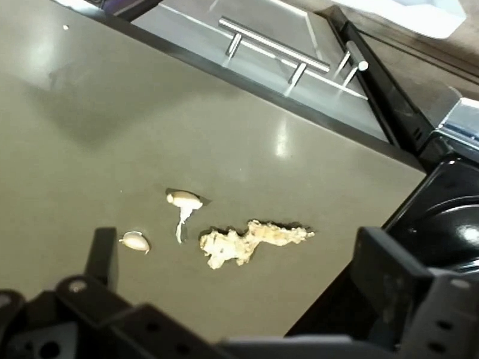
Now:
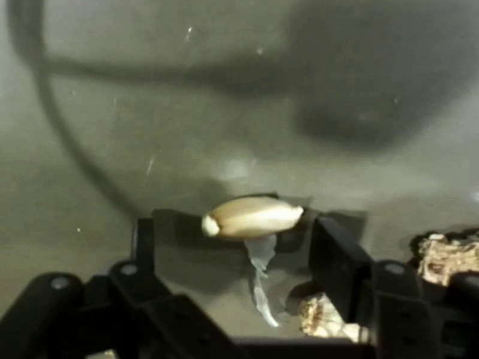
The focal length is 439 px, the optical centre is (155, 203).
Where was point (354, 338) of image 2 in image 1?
[217, 253]
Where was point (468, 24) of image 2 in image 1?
[264, 150]
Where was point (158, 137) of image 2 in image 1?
[156, 164]
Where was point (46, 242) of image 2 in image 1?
[107, 194]
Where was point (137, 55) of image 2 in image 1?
[152, 136]
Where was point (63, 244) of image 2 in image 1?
[113, 196]
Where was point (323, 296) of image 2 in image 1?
[208, 235]
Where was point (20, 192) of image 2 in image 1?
[101, 173]
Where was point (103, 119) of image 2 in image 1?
[137, 154]
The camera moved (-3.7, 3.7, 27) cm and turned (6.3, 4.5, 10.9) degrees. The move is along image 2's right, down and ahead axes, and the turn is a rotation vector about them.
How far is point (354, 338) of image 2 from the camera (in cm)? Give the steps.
Same point in image 1: (217, 253)
Lens distortion: small
With the camera's turn undone = (217, 253) rotated by (-6.3, -4.5, -10.9) degrees = (196, 292)
Parallax in x = 196 - 354 = -158 px
Pixels from centre = 196 - 155 = 41 px
Depth = (focal length · move right - pixels from centre · move ahead) / parallax = (439 · (-3.7) - 41 · 27) / (-158) = (-1624.3 - 1107) / (-158) = -2731.3 / (-158) = 17.3 cm
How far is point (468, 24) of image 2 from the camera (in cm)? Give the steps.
Same point in image 1: (264, 150)
Lens distortion: small
With the camera's turn undone = (264, 150) rotated by (-6.3, -4.5, -10.9) degrees = (220, 183)
Parallax in x = 220 - 468 = -248 px
Pixels from centre = 220 - 155 = 65 px
Depth = (focal length · move right - pixels from centre · move ahead) / parallax = (439 · (-3.7) - 65 · 27) / (-248) = (-1624.3 - 1755) / (-248) = -3379.3 / (-248) = 13.6 cm
